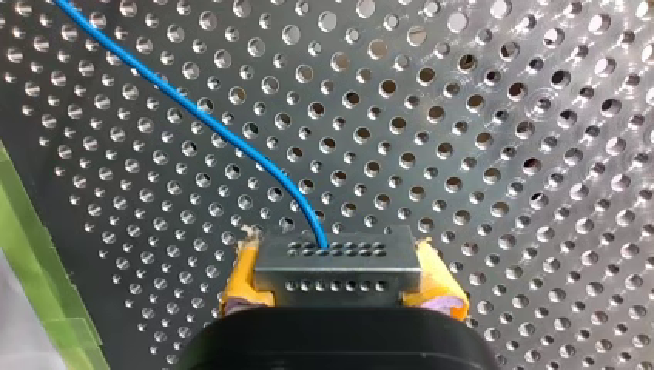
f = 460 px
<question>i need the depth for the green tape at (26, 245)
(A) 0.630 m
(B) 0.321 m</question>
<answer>(B) 0.321 m</answer>
